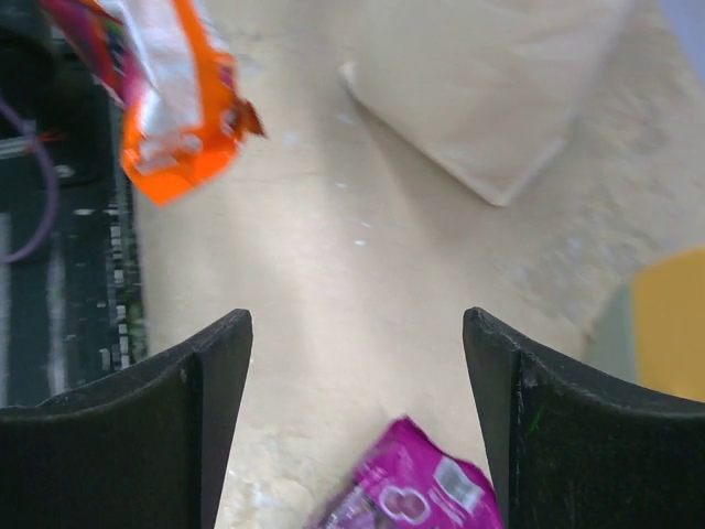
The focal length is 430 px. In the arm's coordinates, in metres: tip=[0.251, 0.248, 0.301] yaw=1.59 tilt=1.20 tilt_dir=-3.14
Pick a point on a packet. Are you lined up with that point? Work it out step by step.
Packet: at (158, 54)
Going straight down, the gripper lands at: (350, 376)
Gap right in the image ≈ -0.080 m
Gap up in the image ≈ 0.106 m
Image right, in the arm's axes = (cos(yaw), sin(yaw)) = (cos(1.59), sin(1.59)) = (-0.019, 1.000)
Image up, in the arm's axes = (-sin(yaw), cos(yaw)) = (-1.000, -0.019)
Move = gap right × image right + gap up × image up = -0.080 × (-0.019, 1.000) + 0.106 × (-1.000, -0.019) = (-0.104, -0.082) m
Target = tip + move = (0.251, 0.248) + (-0.104, -0.082) = (0.147, 0.166) m
Length of the move = √((-0.104)² + (-0.082)²) = 0.132 m
Lined up (within 0.02 m)? 0.132 ≥ 0.02, so no
